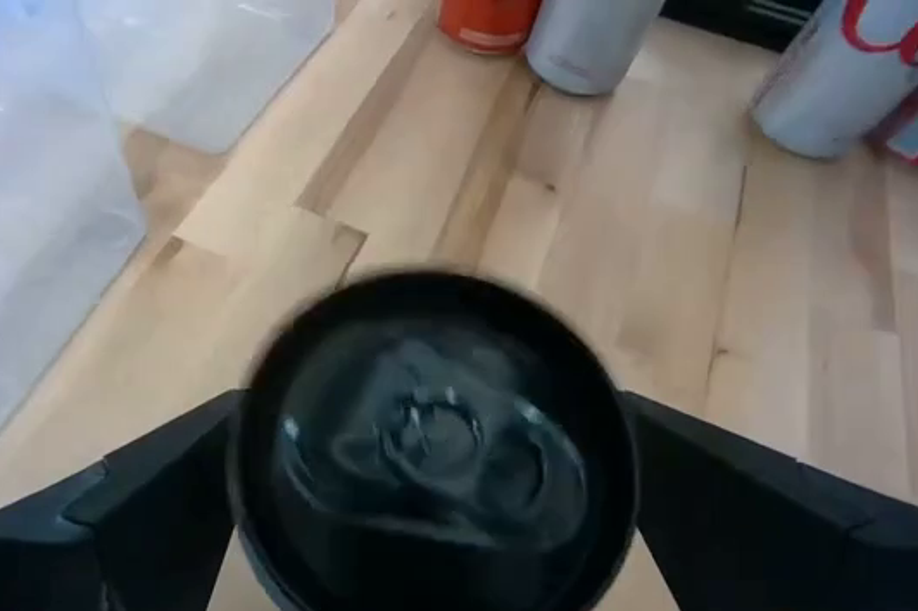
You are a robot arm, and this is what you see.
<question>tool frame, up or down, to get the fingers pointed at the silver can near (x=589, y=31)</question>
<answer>In gripper coordinates, the vertical direction toward the silver can near (x=589, y=31) is up.</answer>
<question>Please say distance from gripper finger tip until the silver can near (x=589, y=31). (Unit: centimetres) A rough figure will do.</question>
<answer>Right now, the silver can near (x=589, y=31) is 29 cm from the gripper tips.</answer>
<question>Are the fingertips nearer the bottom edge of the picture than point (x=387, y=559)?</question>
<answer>No.</answer>
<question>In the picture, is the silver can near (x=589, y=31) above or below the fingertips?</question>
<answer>In the picture, the silver can near (x=589, y=31) is above the fingertips.</answer>
